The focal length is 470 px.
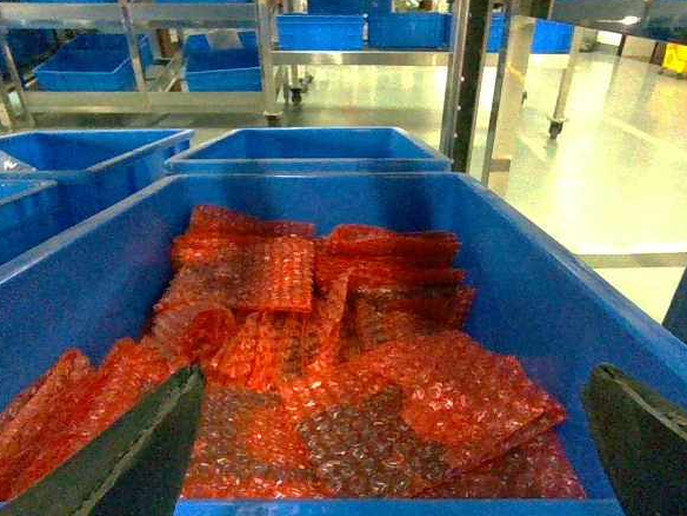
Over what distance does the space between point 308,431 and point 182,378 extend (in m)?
0.182

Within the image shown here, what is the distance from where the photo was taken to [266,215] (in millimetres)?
559

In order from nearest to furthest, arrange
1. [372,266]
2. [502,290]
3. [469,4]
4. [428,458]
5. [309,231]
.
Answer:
[428,458]
[502,290]
[372,266]
[309,231]
[469,4]

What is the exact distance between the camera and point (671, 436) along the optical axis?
76 millimetres

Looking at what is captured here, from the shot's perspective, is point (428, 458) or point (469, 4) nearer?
point (428, 458)

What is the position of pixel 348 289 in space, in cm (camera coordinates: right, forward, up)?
(0.5, 43.5, -2.9)

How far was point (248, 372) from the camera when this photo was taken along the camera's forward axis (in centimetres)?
31.5

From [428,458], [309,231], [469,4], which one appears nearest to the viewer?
[428,458]

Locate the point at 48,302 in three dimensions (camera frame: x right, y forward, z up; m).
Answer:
(-0.190, 0.303, -0.029)

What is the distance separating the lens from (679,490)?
74 millimetres

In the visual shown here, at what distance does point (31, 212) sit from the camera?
1.600 feet

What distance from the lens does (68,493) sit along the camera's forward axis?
64 millimetres

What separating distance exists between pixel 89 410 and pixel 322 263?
25.9 cm

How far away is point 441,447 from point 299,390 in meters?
0.093

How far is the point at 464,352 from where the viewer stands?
324 mm

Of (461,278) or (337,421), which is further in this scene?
(461,278)

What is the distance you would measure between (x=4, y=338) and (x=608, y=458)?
0.299 metres

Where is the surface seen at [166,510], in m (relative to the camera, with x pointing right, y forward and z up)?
(-0.032, 0.084, -0.046)

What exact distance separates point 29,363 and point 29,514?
0.269 m

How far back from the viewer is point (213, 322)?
1.152ft

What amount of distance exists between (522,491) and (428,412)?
0.062m

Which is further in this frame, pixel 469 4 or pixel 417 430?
pixel 469 4

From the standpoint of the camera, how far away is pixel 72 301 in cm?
32.8
